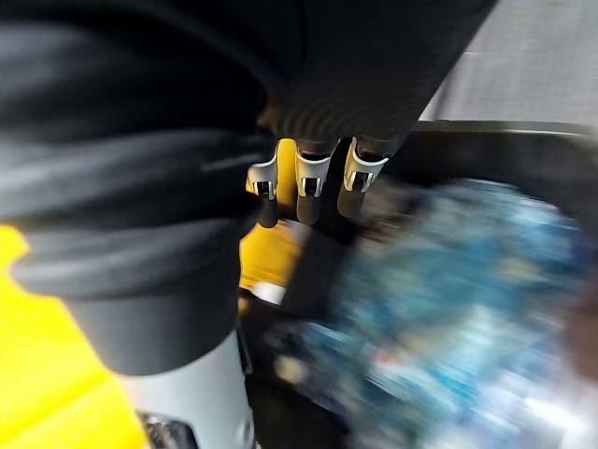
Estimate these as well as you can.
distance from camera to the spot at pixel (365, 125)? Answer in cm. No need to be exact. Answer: 7
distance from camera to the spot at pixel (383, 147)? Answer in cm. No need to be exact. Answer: 11
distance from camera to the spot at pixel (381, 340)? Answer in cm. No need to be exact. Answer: 33
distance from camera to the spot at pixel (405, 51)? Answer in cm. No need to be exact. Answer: 5
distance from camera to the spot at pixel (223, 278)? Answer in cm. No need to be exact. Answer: 6
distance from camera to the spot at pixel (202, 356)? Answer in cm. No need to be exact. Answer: 6
